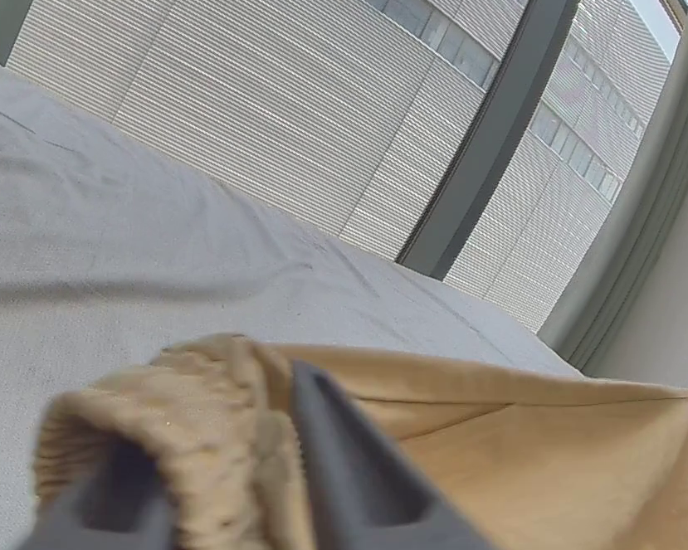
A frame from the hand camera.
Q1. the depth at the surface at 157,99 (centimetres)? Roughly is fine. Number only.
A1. 92

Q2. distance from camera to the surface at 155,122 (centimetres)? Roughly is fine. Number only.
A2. 94

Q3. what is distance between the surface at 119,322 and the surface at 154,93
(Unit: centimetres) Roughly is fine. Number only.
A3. 83

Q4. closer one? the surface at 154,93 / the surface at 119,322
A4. surface at 119,322

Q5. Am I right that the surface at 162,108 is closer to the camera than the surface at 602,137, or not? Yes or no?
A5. Yes

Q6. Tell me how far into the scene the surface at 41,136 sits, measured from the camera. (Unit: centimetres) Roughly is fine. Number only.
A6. 48

